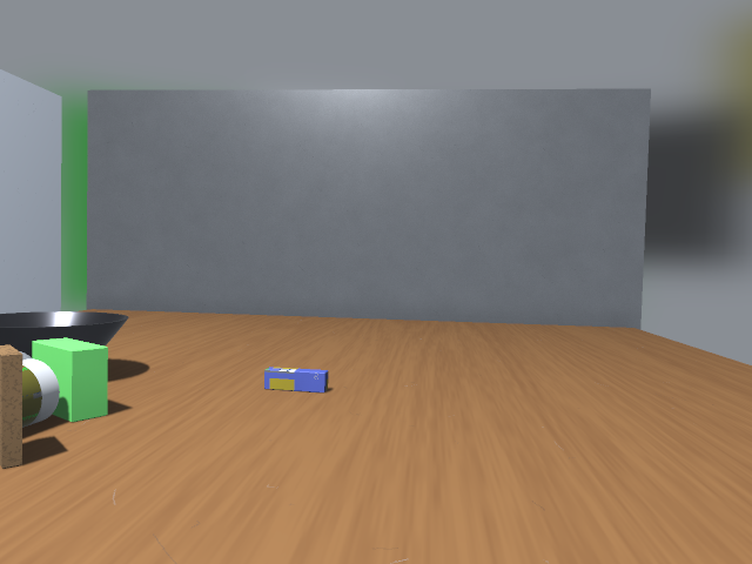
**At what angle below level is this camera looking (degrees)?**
2

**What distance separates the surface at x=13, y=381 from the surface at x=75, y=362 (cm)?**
8.5

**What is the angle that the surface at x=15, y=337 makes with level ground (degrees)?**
53

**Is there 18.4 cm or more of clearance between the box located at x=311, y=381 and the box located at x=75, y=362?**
No.

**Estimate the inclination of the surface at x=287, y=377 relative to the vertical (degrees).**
1

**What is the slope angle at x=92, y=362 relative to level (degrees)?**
90

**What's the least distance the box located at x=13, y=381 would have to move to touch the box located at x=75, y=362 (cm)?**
5.4

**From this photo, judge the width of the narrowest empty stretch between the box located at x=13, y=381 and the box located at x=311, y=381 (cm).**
20.1

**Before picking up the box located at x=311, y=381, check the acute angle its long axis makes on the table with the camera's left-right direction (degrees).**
10

